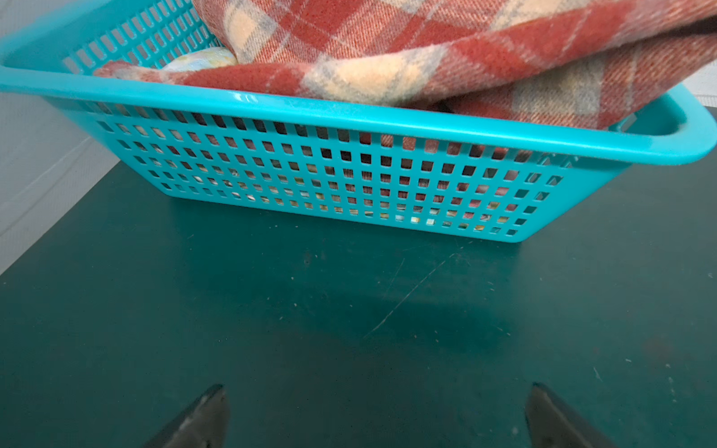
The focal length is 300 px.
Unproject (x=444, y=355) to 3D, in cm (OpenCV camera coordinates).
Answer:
(4.9, 6.9, 16.5)

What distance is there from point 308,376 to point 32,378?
5.78 inches

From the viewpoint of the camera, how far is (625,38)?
0.103 metres

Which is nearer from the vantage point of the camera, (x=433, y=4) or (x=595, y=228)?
(x=433, y=4)

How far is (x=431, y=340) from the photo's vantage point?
0.170m

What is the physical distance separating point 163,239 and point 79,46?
125 millimetres

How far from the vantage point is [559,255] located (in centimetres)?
20.2

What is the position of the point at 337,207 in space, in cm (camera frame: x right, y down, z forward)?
(-1.4, -1.0, 21.1)

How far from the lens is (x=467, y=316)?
0.178 metres

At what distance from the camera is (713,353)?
157 millimetres

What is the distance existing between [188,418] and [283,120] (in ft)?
0.336

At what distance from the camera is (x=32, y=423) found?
15.6 cm

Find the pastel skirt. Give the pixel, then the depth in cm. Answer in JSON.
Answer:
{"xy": [201, 59], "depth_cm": 25.6}

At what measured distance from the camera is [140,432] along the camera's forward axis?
0.150 meters

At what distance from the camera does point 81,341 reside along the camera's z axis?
18.1 cm

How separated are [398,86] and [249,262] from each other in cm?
14.6

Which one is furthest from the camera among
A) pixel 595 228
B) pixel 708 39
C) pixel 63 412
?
pixel 595 228

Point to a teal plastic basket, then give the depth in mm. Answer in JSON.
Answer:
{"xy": [370, 112], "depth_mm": 125}

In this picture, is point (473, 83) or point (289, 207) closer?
point (473, 83)
